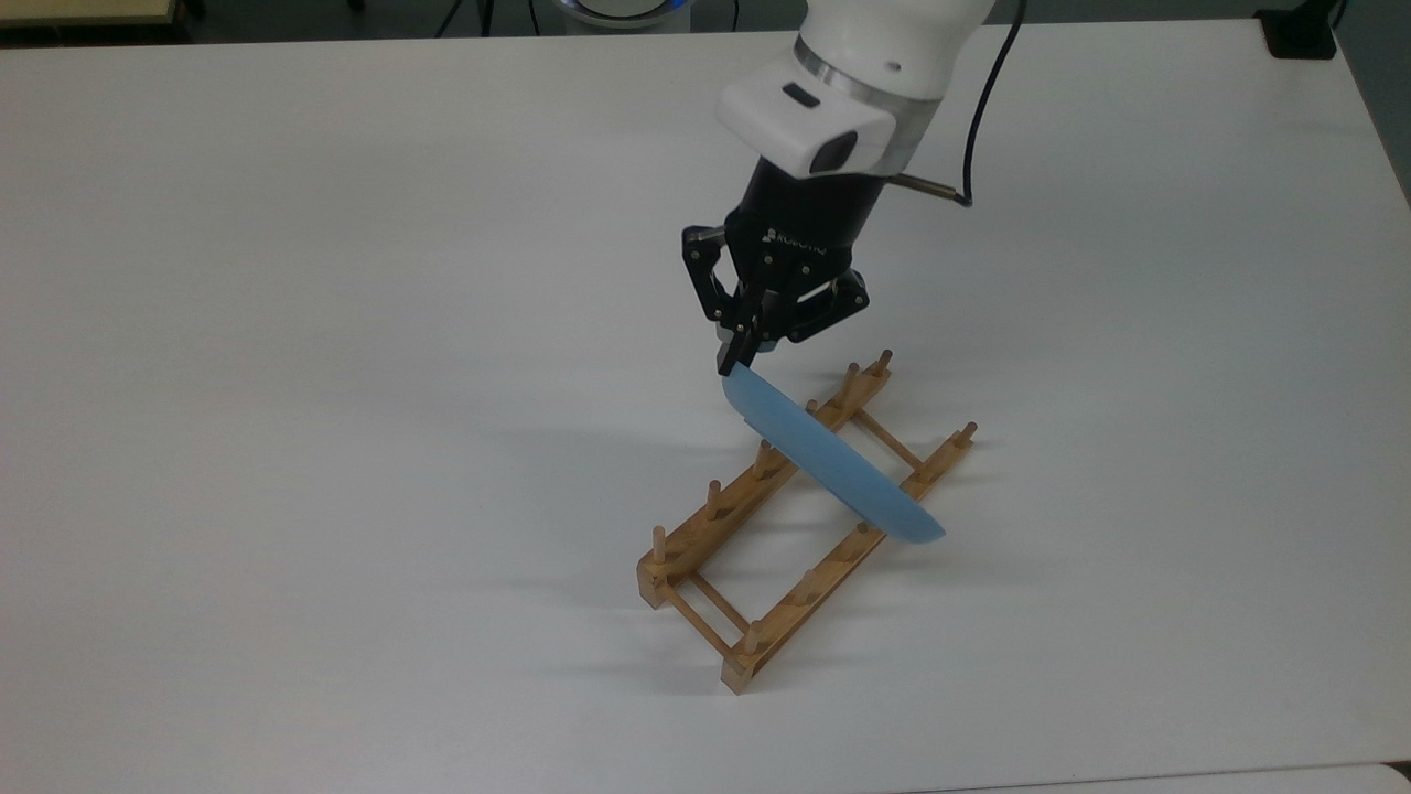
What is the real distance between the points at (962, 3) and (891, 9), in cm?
3.5
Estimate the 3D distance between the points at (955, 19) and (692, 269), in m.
0.210
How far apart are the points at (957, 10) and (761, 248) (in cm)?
17.8
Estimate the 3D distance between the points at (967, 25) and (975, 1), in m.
0.014
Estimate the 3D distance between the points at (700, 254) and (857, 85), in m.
0.145
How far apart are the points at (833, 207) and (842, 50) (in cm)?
8.9
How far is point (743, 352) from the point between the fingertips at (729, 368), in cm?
2.3
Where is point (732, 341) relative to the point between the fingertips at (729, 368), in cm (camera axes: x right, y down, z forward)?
0.2, -1.8, -2.5
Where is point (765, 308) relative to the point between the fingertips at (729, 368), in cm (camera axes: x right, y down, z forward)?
2.4, -4.0, -2.2
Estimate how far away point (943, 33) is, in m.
0.494
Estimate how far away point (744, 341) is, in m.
0.664
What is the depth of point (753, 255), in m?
0.604
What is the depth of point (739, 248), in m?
0.601
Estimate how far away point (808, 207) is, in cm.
55.7
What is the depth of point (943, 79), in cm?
51.6
